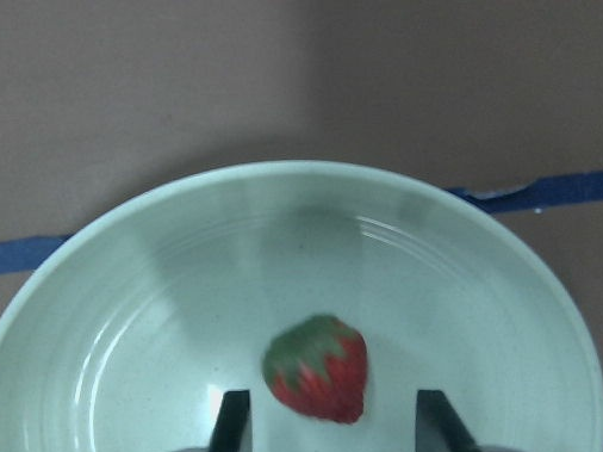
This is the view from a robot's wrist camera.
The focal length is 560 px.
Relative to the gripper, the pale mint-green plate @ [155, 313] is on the left.
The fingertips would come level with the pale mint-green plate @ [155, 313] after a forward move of 0.017 m.
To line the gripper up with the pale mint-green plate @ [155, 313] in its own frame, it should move 0.055 m left and 0.027 m up.
